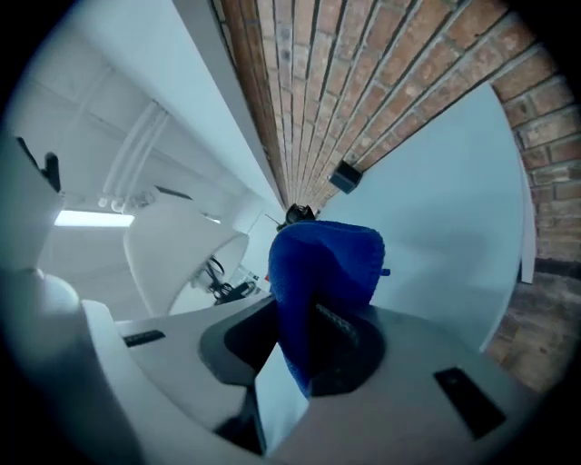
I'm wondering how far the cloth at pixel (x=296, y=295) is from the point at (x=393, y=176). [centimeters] 38.4 centimeters.
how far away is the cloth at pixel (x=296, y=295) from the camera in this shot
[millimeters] 87 millimeters.
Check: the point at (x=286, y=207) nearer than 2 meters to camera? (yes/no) No.
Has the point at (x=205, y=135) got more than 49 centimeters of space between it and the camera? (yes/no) Yes.
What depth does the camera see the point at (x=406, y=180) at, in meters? 0.242 meters.
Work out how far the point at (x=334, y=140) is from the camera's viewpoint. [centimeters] 52.9 centimeters.
